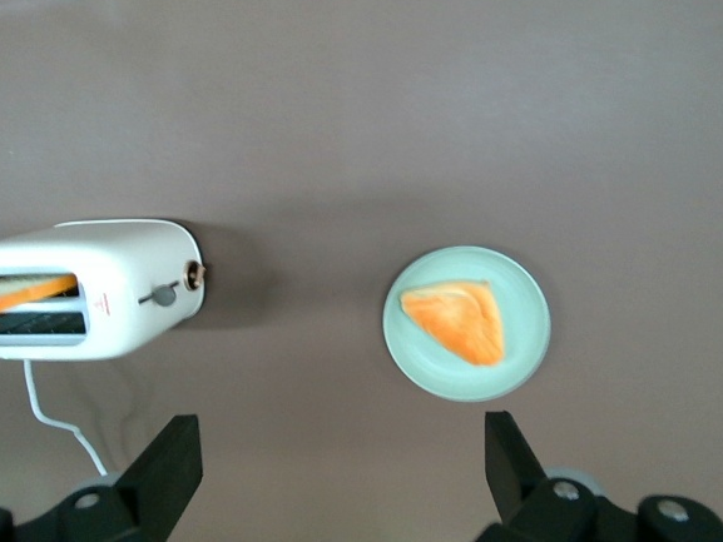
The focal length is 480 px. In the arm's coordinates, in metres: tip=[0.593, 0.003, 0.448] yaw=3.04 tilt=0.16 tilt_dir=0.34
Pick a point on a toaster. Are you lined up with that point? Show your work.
Toaster: at (90, 286)
Where the gripper would land: (424, 214)
Error right in the picture ≈ -0.330 m
Error up in the picture ≈ -0.050 m
Picture right, in the arm's axes = (cos(yaw), sin(yaw)) = (cos(3.04), sin(3.04)) = (-0.995, 0.101)
Picture up, in the arm's axes = (-sin(yaw), cos(yaw)) = (-0.101, -0.995)
Move = error right × picture right + error up × picture up = -0.330 × (-0.995, 0.101) + (-0.050) × (-0.101, -0.995) = (0.333, 0.016) m
Target = tip + move = (0.593, 0.003) + (0.333, 0.016) = (0.926, 0.019) m
Distance to move = √(0.333² + 0.016²) = 0.333 m
Lined up (within 0.02 m)? 0.333 ≥ 0.02, so no
